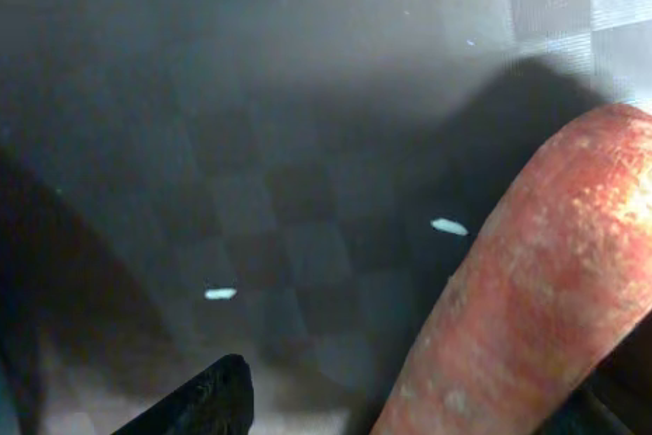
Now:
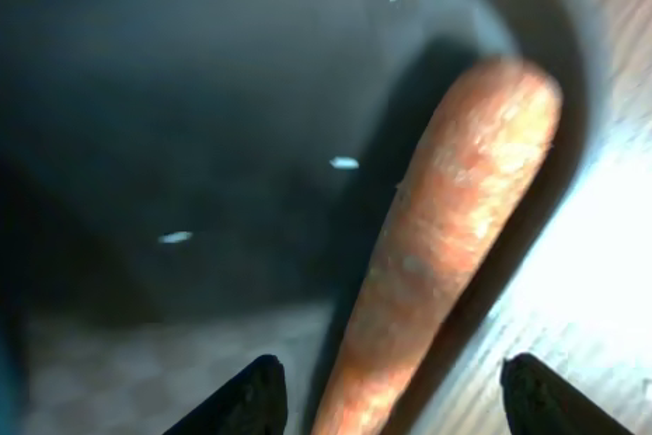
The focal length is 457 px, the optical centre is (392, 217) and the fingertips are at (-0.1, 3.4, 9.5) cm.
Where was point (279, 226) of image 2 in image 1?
[352, 295]
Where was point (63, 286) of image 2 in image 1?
[84, 328]
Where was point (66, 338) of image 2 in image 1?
[85, 384]
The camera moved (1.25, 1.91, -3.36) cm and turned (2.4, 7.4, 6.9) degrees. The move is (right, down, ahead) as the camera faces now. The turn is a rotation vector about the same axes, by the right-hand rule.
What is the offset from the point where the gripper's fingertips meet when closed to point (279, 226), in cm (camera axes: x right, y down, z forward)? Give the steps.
Match in image 1: (352, 295)
Lens distortion: small
Without the rotation = (352, 295) rotated by (-2.4, -7.4, -6.9) degrees = (302, 324)
Disparity in y = 324 - 226 = 98 px
Pixels from centre = 324 - 217 = 107 px
Depth = (focal length * move down - pixels from centre * move ahead) / disparity = (457 * 1.91 - 107 * (-3.36)) / 98 = (872.87 - (-359.52)) / 98 = 1232.39 / 98 = 12.6 cm
Right of the camera = (x - centre x) * depth / focal length = (279 - 392) * 12.6 / 457 = -3.1 cm
Down from the camera = (y - centre y) * depth / focal length = (226 - 217) * 12.6 / 457 = 0.2 cm
From the fingertips = (right, down, depth) - fingertips = (-3.1, 0.2, 12.6) - (-0.1, 3.4, 9.5) = (-3.0, -3.2, 3.1) cm
Would closing now pinch that exact spot? no
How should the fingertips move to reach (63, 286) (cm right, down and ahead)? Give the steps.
Match in image 1: (84, 328)
Lens distortion: small
Without the rotation = (84, 328) rotated by (-2.4, -7.4, -6.9) degrees = (4, 406)
Disparity in y = 406 - 286 = 120 px
Pixels from centre = 406 - 217 = 189 px
Depth = (focal length * move down - pixels from centre * move ahead) / disparity = (457 * 1.91 - 189 * (-3.36)) / 120 = (872.87 - (-635.04)) / 120 = 1507.91 / 120 = 12.6 cm
Right of the camera ~ -9.2 cm
Down from the camera ~ 2.0 cm
From the fingertips = (right, down, depth) - fingertips = (-9.2, 2.0, 12.6) - (-0.1, 3.4, 9.5) = (-9.1, -1.4, 3.1) cm
Would closing now pinch that exact spot? no
